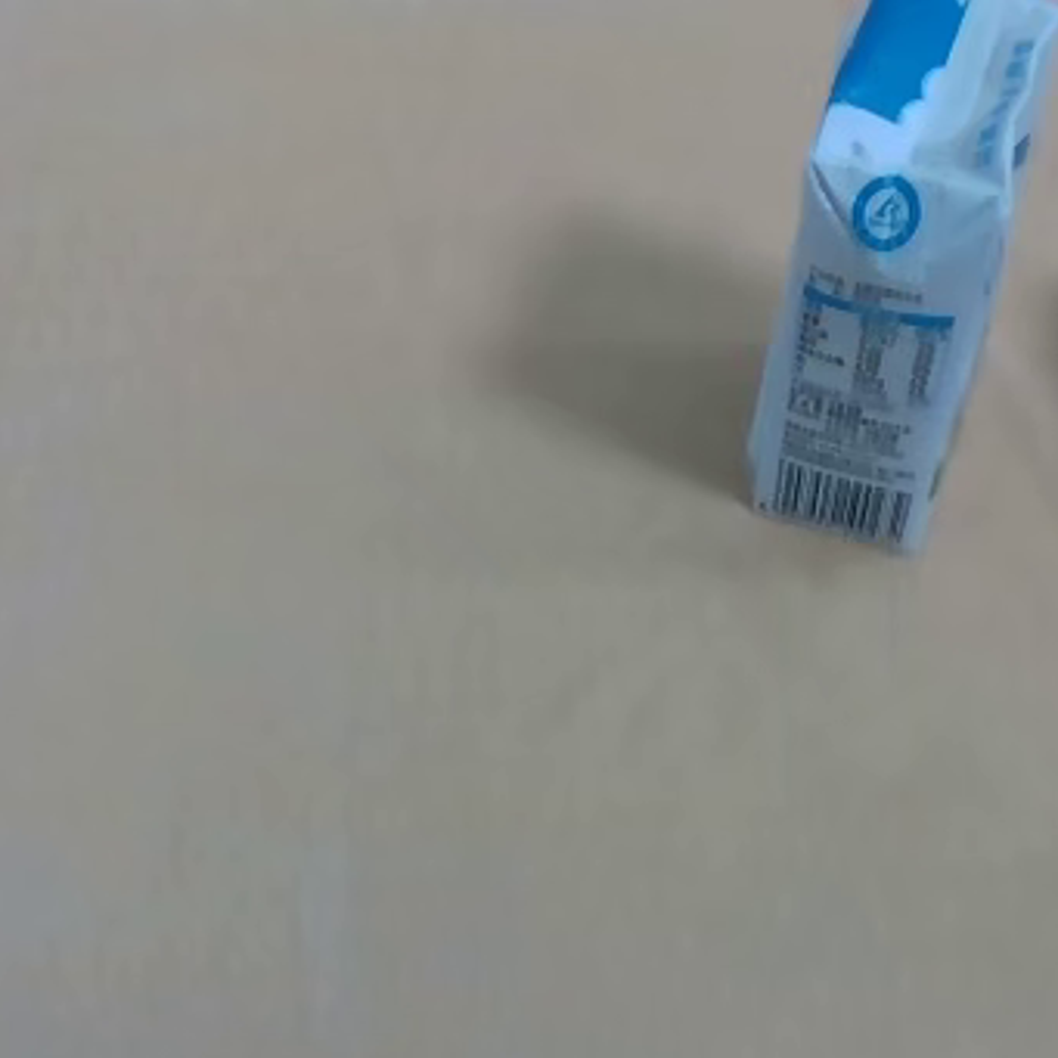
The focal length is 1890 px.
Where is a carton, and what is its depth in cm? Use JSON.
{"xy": [898, 271], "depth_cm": 38.3}
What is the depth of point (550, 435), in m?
0.471
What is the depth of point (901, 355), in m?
0.402
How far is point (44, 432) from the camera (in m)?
0.469
